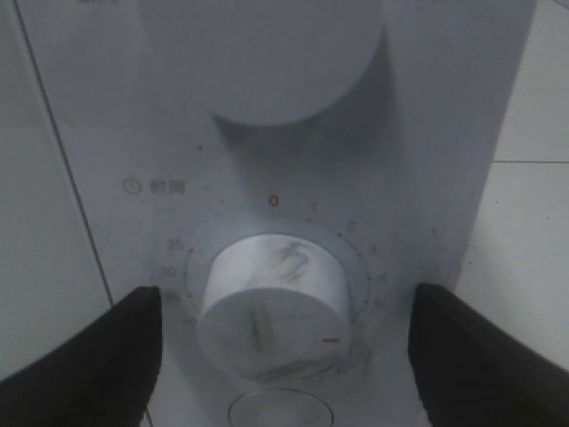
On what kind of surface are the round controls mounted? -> A grey appliance control panel
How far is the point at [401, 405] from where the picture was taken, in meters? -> About 0.154 metres.
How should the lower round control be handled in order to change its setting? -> Grip it gently by its sides and turn it until its pointer reaches the desired mark.
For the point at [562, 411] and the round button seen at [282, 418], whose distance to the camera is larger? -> The round button seen at [282, 418].
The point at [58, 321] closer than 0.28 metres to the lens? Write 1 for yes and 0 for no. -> 1
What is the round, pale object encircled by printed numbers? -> A timer knob
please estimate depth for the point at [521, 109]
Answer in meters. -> About 0.468 metres.
